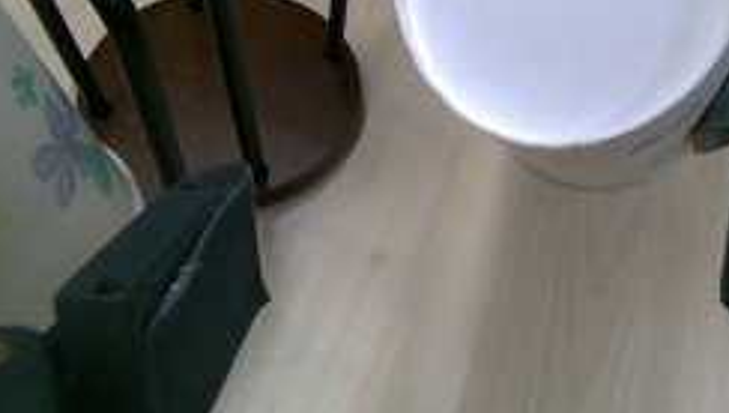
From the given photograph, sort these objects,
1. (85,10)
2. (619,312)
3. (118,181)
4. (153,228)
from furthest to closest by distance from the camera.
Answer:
(85,10) > (619,312) > (118,181) > (153,228)

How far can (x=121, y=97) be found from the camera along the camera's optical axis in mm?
250

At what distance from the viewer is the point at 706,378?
217mm

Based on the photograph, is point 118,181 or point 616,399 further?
point 616,399

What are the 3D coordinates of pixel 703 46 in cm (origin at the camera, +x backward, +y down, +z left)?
(-8.5, -2.2, -4.7)

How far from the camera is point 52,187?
133 millimetres

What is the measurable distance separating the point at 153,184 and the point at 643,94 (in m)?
0.181

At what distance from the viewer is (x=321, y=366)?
21.3 centimetres

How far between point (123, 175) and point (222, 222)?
97 millimetres

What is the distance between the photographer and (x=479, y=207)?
0.246 metres

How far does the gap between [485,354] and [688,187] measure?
11.6 cm

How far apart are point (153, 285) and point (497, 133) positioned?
53 mm

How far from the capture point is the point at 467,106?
10.0 centimetres

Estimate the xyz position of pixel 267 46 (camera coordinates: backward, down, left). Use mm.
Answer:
(-267, -66, 39)

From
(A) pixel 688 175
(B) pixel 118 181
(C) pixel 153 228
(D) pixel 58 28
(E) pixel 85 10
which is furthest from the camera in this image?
(E) pixel 85 10

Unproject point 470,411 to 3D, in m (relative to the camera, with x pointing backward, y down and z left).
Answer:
(-0.208, 0.065, -0.034)

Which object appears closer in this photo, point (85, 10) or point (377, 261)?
point (377, 261)

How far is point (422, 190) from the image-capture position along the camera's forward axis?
24.9 centimetres

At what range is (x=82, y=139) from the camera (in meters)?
0.144

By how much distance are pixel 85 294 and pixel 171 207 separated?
0.021 m

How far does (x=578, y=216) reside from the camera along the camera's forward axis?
0.808ft

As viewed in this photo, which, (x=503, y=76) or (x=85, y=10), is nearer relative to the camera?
(x=503, y=76)
